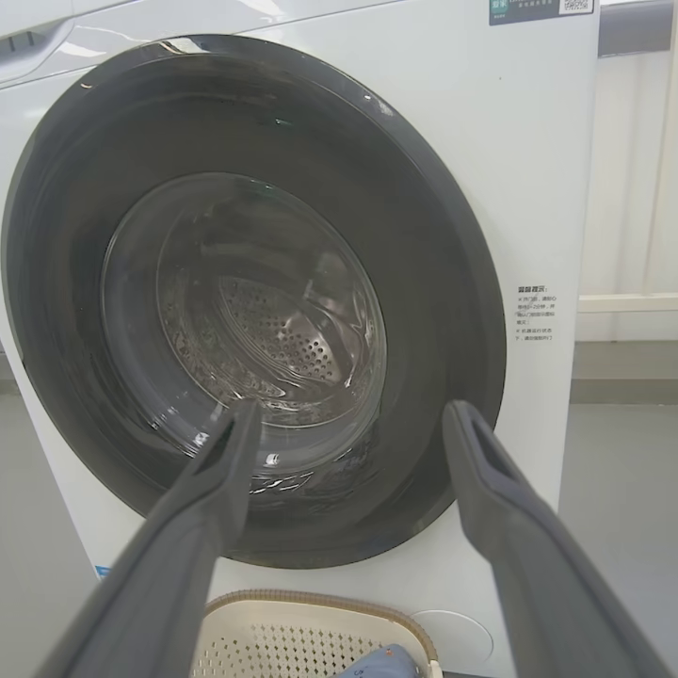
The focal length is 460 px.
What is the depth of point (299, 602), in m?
0.509
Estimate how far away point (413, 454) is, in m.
0.379
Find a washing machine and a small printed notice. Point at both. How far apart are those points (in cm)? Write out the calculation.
Washing machine: at (266, 180), depth ~ 34.6 cm
Small printed notice: at (533, 299), depth ~ 35.0 cm
Difference across the image ~ 22.1 cm
Depth difference = 35.0 - 34.6 = 0.4 cm
Distance = sqrt(difference across the image**2 + depth difference**2) = sqrt(22.1**2 + 0.4**2) = 22.1 cm
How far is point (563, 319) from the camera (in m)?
0.350
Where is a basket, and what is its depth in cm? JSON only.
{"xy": [278, 634], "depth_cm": 52.5}
